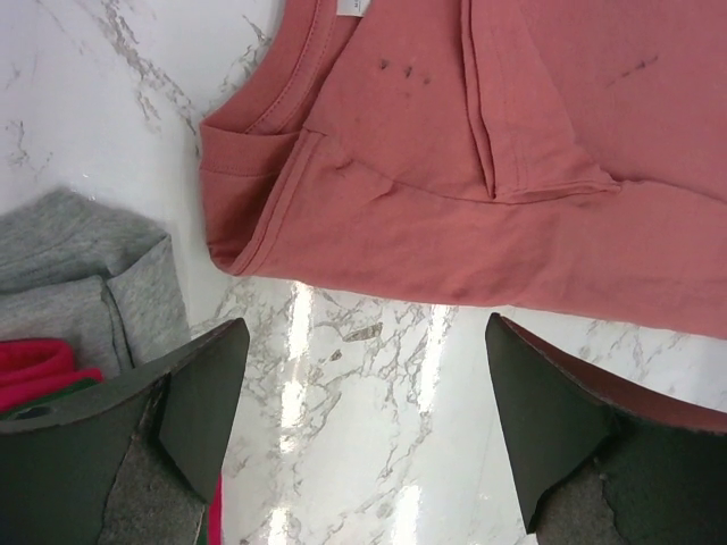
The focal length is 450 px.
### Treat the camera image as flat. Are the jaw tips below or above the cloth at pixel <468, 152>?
In the camera image, the jaw tips are below the cloth at pixel <468, 152>.

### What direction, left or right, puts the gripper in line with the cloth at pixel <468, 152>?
Right, no doubt.

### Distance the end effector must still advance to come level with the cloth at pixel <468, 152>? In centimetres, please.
Estimated 14.8 cm.

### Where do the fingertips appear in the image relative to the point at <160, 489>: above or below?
The fingertips appear above the point at <160, 489> in the image.

